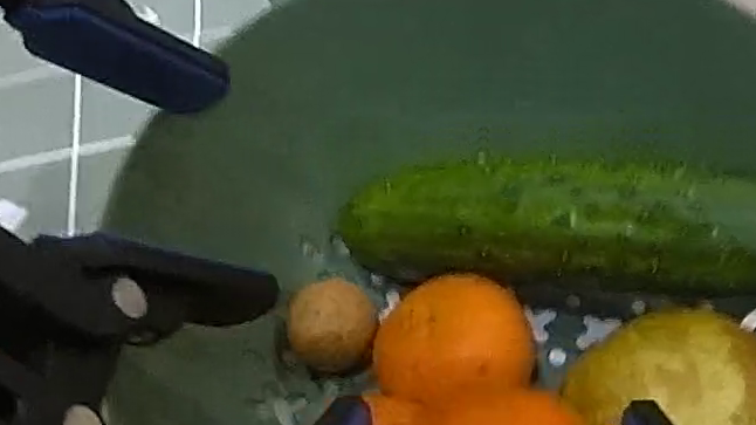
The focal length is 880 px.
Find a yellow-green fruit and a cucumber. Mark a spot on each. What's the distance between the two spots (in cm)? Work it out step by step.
Yellow-green fruit: pixel (722, 385), depth ≈ 18.9 cm
Cucumber: pixel (671, 227), depth ≈ 21.8 cm
Difference across the image ≈ 3.5 cm
Depth difference = 21.8 − 18.9 = 2.9 cm
Total distance = √(difference across the image² + depth difference²) = √(3.5² + 2.9²) = 4.5 cm
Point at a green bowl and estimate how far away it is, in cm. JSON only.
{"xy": [430, 57], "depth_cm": 26.0}
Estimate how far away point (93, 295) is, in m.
0.129
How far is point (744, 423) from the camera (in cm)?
18.6
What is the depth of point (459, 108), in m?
0.272
